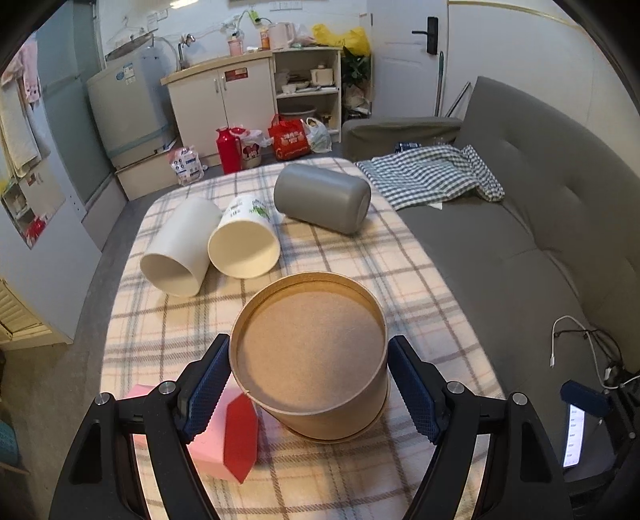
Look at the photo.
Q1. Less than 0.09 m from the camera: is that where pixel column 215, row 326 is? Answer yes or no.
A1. no

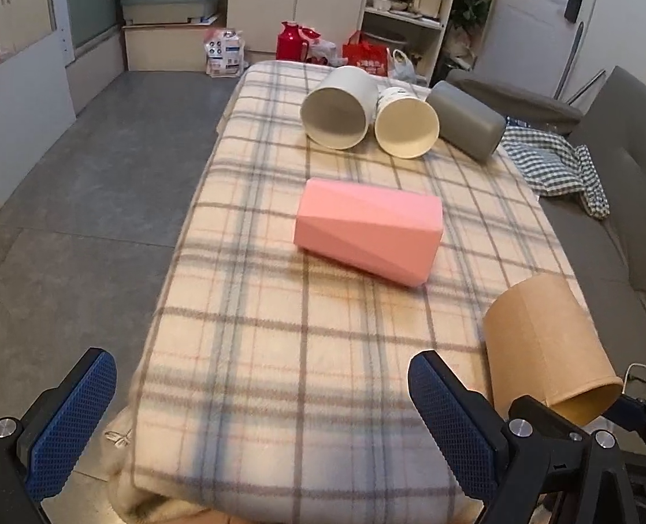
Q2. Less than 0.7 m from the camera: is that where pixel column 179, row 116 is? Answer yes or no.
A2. no

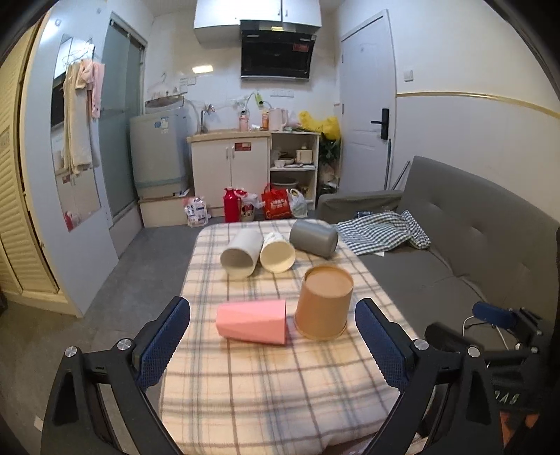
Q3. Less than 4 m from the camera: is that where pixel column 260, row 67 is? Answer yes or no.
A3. yes

